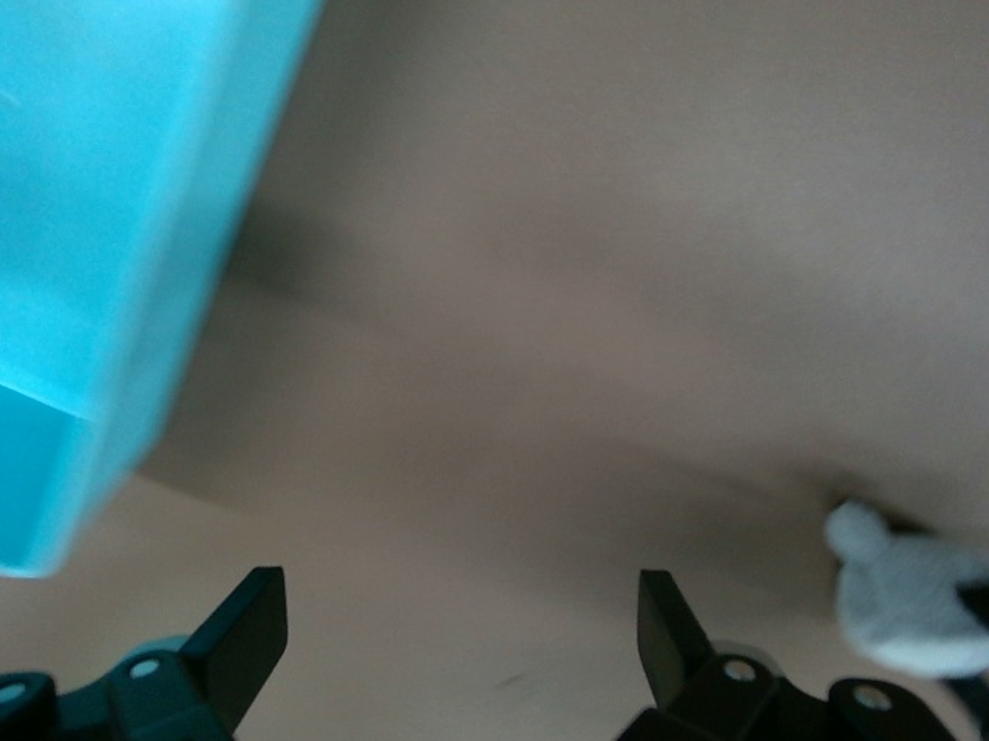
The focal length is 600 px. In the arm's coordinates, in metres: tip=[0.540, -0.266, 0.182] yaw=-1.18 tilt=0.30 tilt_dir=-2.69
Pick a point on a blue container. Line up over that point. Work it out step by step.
Blue container: pixel (139, 107)
Going straight down, the gripper lands at: (474, 365)
Offset right in the picture ≈ -0.153 m
Offset up in the picture ≈ 0.135 m
Picture right, in the arm's axes = (cos(yaw), sin(yaw)) = (cos(-1.18), sin(-1.18)) = (0.381, -0.925)
Picture up, in the arm's axes = (-sin(yaw), cos(yaw)) = (0.925, 0.381)
Move = offset right * picture right + offset up * picture up = -0.153 * (0.381, -0.925) + 0.135 * (0.925, 0.381) = (0.067, 0.193) m
Target = tip + move = (0.540, -0.266) + (0.067, 0.193) = (0.607, -0.073) m
Length of the move = sqrt(0.067^2 + 0.193^2) = 0.204 m
Lined up before moving (within 0.02 m)? 0.204 >= 0.02, so no
